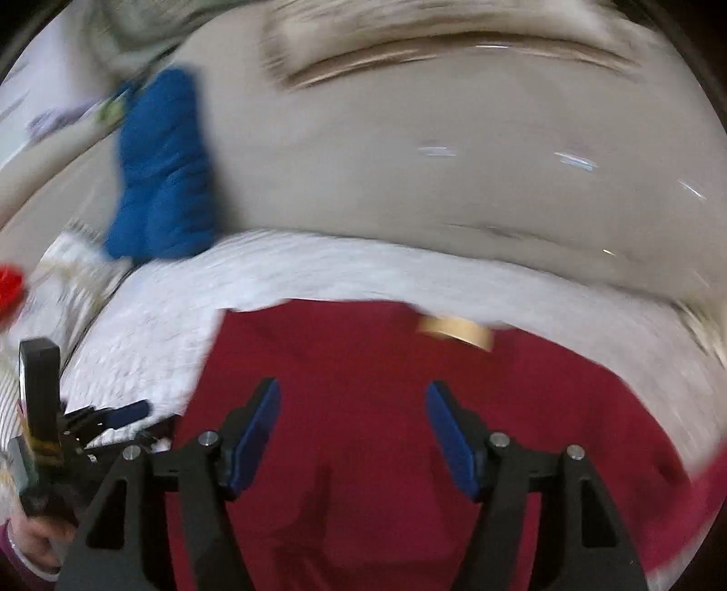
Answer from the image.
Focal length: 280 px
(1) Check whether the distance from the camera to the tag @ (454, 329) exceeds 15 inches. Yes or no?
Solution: No.
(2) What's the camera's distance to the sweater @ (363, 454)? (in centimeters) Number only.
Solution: 17.4
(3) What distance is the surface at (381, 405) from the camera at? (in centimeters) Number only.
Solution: 19.8
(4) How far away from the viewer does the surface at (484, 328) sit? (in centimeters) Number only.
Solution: 22.3
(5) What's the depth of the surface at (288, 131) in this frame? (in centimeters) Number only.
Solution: 34.3
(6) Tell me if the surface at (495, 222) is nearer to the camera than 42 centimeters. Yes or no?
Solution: Yes.
